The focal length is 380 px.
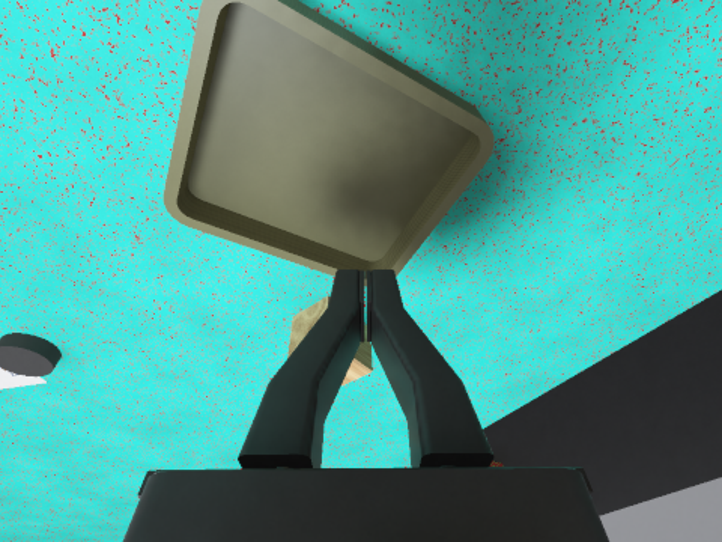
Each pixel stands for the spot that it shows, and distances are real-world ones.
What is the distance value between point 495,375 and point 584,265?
0.463 feet

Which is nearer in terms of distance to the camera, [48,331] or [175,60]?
[175,60]

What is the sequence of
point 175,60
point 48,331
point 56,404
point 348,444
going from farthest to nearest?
1. point 348,444
2. point 56,404
3. point 48,331
4. point 175,60

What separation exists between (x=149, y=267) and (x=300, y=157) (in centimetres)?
12.9

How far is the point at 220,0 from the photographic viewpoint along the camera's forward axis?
0.135 meters

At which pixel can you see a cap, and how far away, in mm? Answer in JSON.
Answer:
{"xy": [24, 354], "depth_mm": 285}

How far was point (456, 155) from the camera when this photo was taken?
0.197 meters

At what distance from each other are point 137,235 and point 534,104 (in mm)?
231

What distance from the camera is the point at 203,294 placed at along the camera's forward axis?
0.265 m

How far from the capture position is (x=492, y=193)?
0.216 m

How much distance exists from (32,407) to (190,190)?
31.5 centimetres

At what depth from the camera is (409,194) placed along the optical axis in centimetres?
21.2

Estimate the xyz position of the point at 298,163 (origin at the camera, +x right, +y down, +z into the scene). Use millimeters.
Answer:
(-32, -56, 197)

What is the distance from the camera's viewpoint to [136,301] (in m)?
0.268

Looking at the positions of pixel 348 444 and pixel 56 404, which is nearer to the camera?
pixel 56 404

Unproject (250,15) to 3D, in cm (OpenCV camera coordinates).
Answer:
(-4.4, -10.2, 15.3)

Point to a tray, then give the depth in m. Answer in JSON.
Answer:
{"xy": [315, 140], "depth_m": 0.189}

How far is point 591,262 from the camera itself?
257 mm

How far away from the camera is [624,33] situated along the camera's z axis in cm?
16.3
